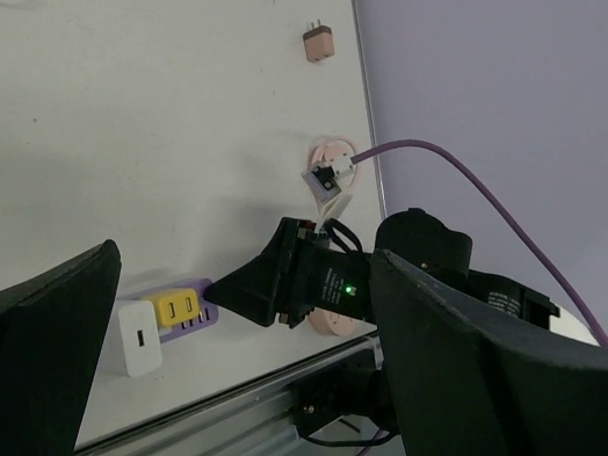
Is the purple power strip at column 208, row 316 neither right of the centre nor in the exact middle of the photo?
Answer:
yes
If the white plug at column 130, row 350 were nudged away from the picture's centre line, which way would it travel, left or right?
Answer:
left
